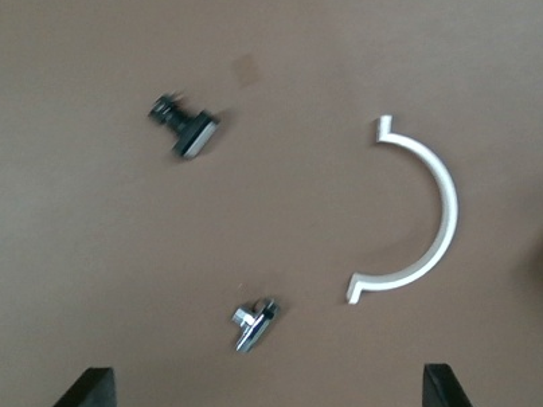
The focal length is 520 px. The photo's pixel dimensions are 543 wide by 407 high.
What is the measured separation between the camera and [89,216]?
55.1cm

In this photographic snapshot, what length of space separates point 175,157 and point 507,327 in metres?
0.39

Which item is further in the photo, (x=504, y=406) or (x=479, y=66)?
(x=504, y=406)

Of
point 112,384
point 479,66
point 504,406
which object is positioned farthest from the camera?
point 504,406

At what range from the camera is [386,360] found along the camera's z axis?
0.55 meters

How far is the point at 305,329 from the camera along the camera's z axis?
0.55 meters

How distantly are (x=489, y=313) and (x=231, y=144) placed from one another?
32.6cm

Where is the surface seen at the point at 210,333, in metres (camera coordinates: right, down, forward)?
(-0.063, 0.136, 0.558)

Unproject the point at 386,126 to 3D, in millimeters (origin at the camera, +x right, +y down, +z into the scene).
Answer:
(116, -77, 515)

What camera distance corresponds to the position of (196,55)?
531mm

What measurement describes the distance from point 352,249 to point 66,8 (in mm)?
382

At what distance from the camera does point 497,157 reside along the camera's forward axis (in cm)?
52.8

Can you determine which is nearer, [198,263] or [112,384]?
[112,384]

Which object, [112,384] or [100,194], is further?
[100,194]

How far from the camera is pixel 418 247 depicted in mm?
541

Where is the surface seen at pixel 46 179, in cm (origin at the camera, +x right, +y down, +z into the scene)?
(-23.1, -2.5, 54.9)

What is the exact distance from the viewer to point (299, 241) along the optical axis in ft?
1.79

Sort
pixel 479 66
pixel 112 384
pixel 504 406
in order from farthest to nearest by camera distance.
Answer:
pixel 504 406, pixel 479 66, pixel 112 384

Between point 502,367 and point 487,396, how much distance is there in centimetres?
3.6

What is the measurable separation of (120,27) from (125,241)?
0.718 ft

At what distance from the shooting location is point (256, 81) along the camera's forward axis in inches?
20.90

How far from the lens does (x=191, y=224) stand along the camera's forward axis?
1.798 ft

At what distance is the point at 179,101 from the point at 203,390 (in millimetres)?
304
